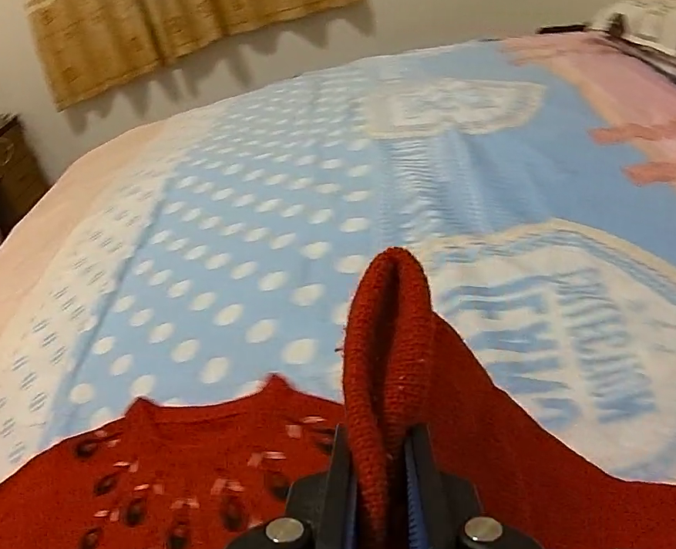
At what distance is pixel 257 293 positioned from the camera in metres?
0.519

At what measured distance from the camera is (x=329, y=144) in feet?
2.577

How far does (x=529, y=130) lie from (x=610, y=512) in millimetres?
573

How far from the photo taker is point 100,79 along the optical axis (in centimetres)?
191.4

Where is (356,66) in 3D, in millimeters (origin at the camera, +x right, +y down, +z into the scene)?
(41, -558, 1186)

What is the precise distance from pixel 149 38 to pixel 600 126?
1.912 meters

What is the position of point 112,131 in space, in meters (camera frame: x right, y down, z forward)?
(-1.157, -0.744, 2.154)

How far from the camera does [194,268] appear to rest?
599 mm

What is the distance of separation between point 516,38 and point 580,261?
0.990 m

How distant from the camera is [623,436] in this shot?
10.96 inches

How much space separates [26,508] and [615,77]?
1.132 metres

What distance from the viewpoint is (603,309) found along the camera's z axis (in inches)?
14.56

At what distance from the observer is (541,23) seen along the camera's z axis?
1.752m

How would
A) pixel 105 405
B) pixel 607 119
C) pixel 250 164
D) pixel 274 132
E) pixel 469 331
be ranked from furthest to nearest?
pixel 274 132 → pixel 250 164 → pixel 607 119 → pixel 105 405 → pixel 469 331

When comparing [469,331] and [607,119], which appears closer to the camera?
[469,331]

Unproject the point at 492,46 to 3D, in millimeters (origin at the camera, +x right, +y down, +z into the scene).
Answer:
(386, -598, 1080)

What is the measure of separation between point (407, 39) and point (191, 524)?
202.8cm

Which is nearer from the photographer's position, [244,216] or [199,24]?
[244,216]

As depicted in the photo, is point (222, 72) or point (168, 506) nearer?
point (168, 506)

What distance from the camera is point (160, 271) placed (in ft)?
2.035

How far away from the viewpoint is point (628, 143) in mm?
565

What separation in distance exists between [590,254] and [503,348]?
15.1 centimetres

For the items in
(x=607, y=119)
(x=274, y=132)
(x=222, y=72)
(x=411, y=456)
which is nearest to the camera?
(x=411, y=456)
